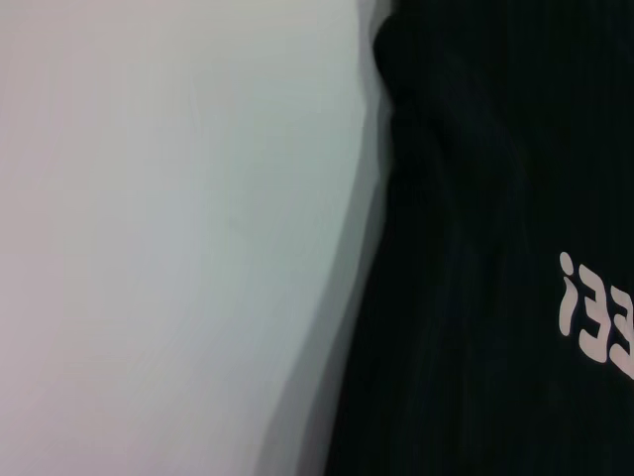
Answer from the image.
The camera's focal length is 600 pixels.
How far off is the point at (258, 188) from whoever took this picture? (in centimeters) 20.3
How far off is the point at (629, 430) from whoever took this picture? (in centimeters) 35.7
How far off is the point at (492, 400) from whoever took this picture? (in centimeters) 26.1
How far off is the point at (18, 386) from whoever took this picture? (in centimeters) 14.1
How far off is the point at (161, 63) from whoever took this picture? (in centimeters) 18.7
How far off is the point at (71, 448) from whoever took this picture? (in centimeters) 14.5
